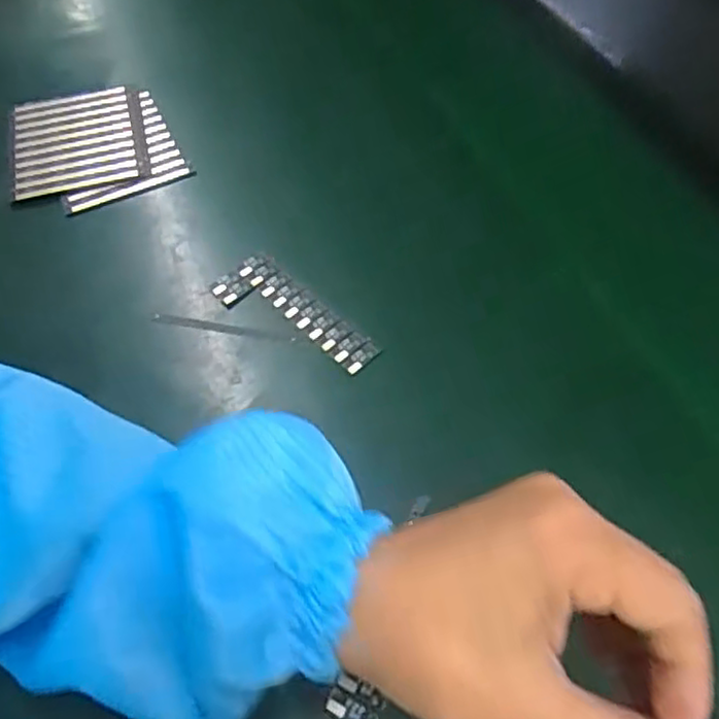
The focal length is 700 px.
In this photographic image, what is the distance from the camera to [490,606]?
20.9 cm

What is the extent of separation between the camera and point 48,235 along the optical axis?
0.422 metres

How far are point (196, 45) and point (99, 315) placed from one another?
1.986 feet

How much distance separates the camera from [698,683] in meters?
0.214

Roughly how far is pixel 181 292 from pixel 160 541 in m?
0.205

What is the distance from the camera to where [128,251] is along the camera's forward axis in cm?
41.4

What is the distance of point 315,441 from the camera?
0.869 feet

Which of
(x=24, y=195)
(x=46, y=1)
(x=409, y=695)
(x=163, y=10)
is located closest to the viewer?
(x=409, y=695)

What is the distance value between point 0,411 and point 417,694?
0.585ft

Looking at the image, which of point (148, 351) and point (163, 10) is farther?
point (163, 10)

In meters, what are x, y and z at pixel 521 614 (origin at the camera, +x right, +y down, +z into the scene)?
(0.044, 0.070, 0.207)

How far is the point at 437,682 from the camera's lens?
20.9 centimetres

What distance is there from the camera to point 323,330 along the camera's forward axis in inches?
15.10

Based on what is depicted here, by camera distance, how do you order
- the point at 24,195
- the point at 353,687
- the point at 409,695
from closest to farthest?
the point at 409,695
the point at 353,687
the point at 24,195

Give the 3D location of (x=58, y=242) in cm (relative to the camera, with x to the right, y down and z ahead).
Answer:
(-18.9, -7.3, 41.9)

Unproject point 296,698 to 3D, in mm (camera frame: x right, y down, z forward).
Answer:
(-27, 137, 294)

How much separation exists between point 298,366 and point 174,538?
16.8cm

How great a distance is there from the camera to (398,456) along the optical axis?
356 millimetres

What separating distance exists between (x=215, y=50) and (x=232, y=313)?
640 millimetres

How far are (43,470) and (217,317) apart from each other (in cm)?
16.1

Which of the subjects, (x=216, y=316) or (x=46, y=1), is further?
(x=46, y=1)

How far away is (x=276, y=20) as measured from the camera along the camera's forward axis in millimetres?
889
